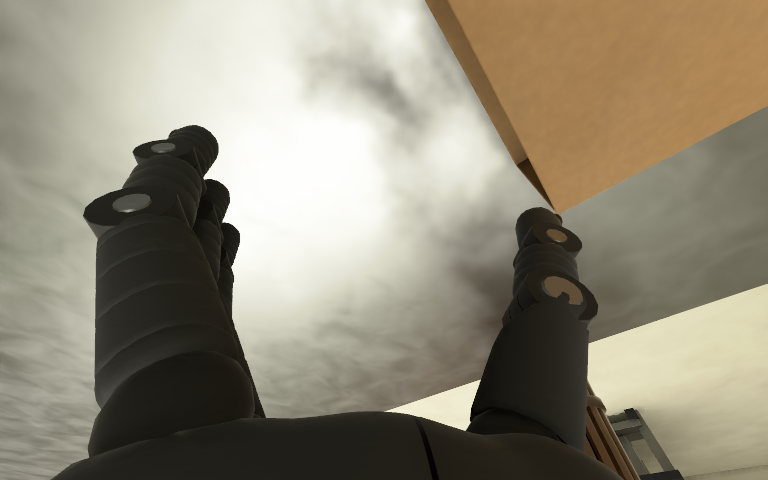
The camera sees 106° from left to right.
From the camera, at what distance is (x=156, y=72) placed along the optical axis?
19.7 cm

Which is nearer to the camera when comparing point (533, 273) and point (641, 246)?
point (533, 273)

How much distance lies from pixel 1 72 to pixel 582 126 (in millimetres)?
367

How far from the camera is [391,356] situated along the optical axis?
1.401ft

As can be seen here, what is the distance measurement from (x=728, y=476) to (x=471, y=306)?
5.899 meters

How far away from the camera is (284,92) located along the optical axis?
0.205 meters

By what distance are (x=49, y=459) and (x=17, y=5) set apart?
1.077 metres

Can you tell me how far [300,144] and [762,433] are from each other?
487.6 cm

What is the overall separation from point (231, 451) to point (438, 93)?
22.2 centimetres

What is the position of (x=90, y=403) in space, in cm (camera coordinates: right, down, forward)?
(-52.9, 29.5, 52.3)

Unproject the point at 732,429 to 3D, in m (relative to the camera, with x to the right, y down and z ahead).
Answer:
(3.249, 1.767, 2.705)

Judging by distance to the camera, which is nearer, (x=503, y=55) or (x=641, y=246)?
(x=503, y=55)

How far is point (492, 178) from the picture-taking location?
247 mm

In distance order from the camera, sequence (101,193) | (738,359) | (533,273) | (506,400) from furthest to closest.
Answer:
(738,359), (101,193), (533,273), (506,400)

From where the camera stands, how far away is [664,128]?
0.148 metres

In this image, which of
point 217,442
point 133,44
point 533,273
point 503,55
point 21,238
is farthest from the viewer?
point 21,238

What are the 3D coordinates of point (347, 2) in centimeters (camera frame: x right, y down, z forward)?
(-2.2, -14.3, 17.4)

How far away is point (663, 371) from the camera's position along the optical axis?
200.8cm

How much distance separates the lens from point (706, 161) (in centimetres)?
23.9

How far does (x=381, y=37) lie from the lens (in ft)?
0.607

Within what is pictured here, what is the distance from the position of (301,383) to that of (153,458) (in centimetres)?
51.0

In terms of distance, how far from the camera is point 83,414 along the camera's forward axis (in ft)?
1.815

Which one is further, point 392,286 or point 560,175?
point 392,286
